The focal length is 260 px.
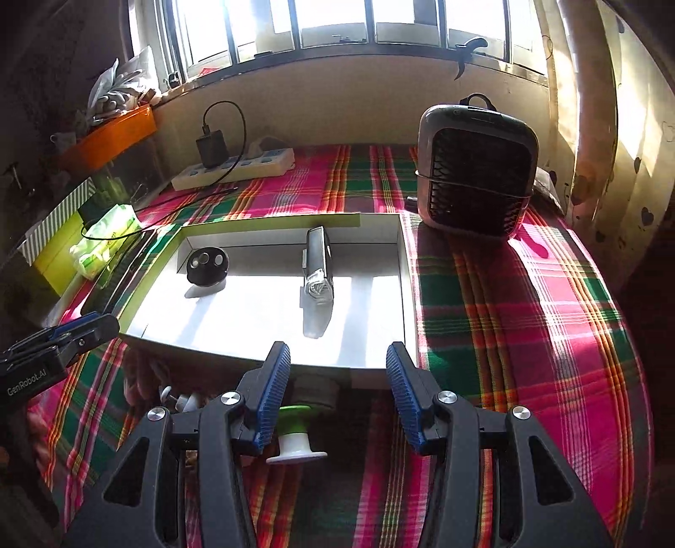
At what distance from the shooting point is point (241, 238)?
264 mm

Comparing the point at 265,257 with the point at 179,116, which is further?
the point at 179,116

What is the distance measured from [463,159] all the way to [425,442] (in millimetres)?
218

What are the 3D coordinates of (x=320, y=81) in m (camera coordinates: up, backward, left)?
(0.385, -0.388, 0.029)

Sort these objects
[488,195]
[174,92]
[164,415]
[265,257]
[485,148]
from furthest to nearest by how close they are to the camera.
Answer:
1. [174,92]
2. [265,257]
3. [488,195]
4. [485,148]
5. [164,415]

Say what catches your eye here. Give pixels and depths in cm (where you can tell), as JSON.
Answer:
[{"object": "wide barred window", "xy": [337, 25]}, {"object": "cream wall", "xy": [337, 100], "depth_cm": 41.5}, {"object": "plaid cloth", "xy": [527, 316], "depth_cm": 17.8}]

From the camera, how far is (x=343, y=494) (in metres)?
0.11

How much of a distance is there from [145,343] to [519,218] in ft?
1.15

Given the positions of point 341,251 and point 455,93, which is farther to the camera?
point 455,93

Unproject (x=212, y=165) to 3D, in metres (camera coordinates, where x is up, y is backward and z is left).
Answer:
(0.225, -0.421, 0.236)

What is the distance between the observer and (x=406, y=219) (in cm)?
27.7

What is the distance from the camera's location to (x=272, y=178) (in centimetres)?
39.7

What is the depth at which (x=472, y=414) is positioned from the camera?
0.07 metres

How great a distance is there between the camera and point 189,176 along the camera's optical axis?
421mm

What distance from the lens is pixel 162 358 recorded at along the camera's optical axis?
17.5 centimetres

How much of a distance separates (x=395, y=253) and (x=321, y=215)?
3.08 inches

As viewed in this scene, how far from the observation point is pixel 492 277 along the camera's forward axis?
21.1 centimetres

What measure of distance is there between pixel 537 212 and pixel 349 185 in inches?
11.28
